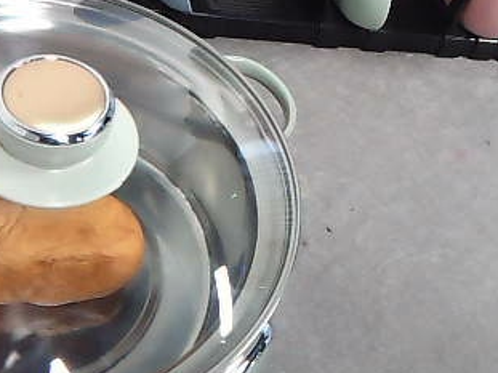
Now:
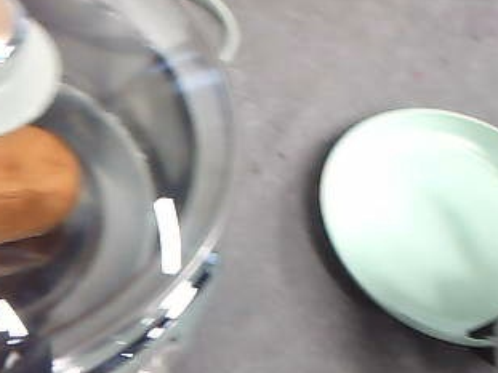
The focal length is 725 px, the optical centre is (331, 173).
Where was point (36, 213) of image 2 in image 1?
[102, 277]
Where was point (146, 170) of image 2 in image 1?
[206, 241]
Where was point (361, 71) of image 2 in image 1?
[407, 149]
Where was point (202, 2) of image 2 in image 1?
[263, 80]
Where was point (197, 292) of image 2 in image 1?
[250, 363]
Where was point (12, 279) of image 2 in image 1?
[69, 338]
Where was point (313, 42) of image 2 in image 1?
[361, 119]
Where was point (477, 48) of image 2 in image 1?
out of view
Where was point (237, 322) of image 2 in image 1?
out of view
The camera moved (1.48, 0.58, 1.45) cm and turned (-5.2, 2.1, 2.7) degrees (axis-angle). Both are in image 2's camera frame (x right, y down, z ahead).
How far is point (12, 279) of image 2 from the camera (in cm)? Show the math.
In image 1: (69, 338)
Lens distortion: small
With the camera's turn undone = (69, 338) rotated by (5.2, -2.1, -2.7) degrees = (50, 284)
Disparity in x = 50 − 12 = 38 px
Pixels from centre = 50 − 331 = -281 px
Depth = (focal length × move right − pixels from centre × move ahead) / disparity = (725 × 1.48 − (-281) × 1.45) / 38 = (1073 − (-407.45)) / 38 = 1480.45 / 38 = 39.0 cm
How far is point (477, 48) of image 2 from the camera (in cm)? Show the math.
In image 1: out of view, so can't triangulate
Depth ≈ 67.2 cm
